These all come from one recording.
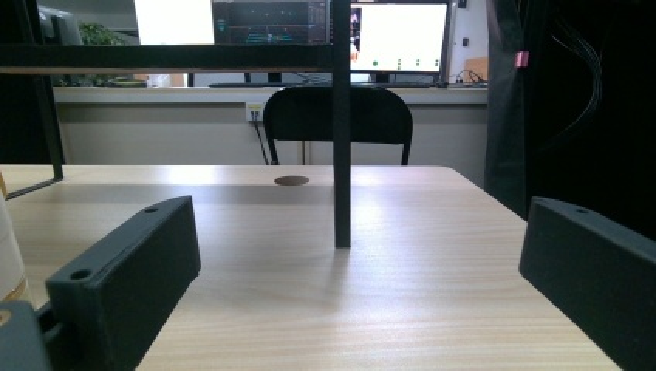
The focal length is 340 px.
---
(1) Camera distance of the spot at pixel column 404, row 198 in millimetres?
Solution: 423 millimetres
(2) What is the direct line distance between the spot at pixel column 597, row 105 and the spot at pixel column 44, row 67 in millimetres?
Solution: 1385 millimetres
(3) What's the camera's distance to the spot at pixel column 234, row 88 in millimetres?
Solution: 1495 millimetres
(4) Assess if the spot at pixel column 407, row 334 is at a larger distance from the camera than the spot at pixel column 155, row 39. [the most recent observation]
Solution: No
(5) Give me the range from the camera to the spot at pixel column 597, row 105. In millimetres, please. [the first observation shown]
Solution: 1081 millimetres
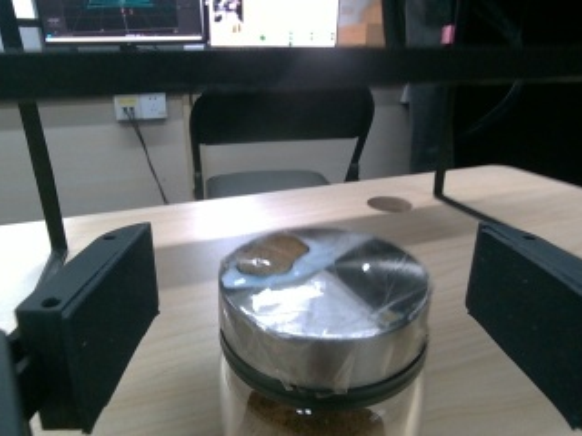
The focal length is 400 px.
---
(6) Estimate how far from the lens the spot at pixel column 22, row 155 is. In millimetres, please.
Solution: 1195 millimetres
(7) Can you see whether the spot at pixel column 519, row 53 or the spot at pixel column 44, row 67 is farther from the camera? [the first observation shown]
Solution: The spot at pixel column 519, row 53
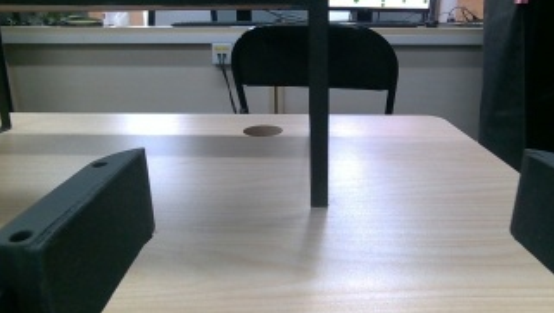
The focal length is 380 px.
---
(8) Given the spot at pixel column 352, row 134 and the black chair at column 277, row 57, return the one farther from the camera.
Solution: The black chair at column 277, row 57
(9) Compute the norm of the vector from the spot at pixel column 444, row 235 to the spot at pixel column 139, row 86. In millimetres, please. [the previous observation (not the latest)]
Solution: 331 millimetres
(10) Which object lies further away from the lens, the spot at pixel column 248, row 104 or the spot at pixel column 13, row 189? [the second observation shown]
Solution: The spot at pixel column 13, row 189
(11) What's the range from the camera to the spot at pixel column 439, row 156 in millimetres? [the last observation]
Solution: 399 millimetres
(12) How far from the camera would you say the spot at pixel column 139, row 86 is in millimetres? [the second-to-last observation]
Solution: 151 millimetres
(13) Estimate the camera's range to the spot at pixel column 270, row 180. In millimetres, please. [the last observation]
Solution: 347 millimetres
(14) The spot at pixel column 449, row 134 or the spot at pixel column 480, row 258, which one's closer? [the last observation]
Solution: The spot at pixel column 480, row 258
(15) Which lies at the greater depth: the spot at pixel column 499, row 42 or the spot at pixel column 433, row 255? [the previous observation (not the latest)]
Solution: The spot at pixel column 499, row 42
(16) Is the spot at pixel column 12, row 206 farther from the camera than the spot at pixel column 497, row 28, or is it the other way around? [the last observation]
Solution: The spot at pixel column 497, row 28
